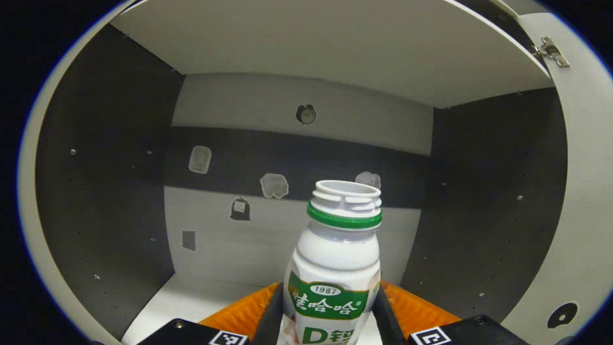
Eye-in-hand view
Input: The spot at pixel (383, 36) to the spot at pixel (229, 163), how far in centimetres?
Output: 30.1 cm
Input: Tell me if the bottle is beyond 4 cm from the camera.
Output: yep
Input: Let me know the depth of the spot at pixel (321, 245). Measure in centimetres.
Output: 8.8 cm
